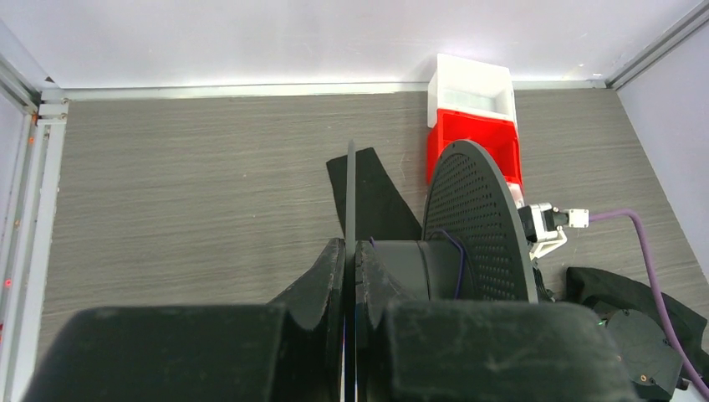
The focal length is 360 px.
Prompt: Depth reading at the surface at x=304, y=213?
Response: 59.1 cm.

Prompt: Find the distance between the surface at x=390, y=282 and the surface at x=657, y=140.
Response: 94.5 cm.

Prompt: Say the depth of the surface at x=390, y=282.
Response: 9.5 cm.

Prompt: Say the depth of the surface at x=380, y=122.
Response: 68.0 cm.

